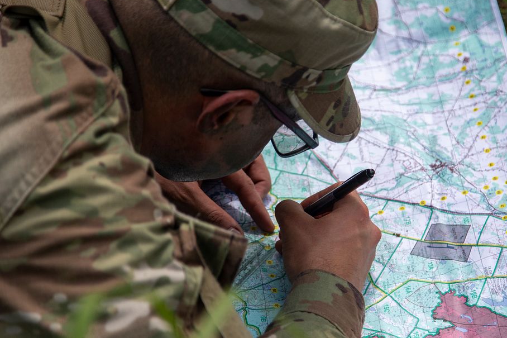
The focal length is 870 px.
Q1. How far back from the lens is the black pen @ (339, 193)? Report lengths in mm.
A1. 919 mm

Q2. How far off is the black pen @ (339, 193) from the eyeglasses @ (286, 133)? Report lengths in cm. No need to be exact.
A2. 8 cm

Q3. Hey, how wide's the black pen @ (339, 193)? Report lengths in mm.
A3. 12 mm

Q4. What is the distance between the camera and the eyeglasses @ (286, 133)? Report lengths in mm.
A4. 922 mm

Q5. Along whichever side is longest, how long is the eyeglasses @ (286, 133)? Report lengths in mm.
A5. 130 mm

